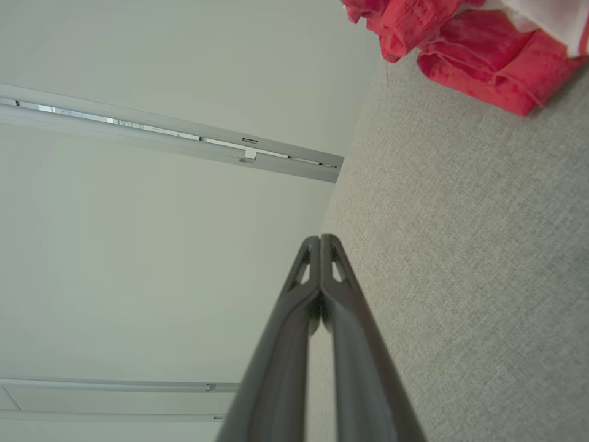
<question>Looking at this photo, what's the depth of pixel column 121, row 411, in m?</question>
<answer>Around 1.175 meters.</answer>
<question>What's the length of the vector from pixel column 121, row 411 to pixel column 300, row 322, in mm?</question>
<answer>Approximately 1469 millimeters.</answer>
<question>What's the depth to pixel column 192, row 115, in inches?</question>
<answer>Somewhere near 26.0 inches.</answer>
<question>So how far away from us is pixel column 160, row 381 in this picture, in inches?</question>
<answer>46.2 inches.</answer>
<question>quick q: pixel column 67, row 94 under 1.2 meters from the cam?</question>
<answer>yes</answer>
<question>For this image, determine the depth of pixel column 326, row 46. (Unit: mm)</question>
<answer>Approximately 610 millimeters.</answer>
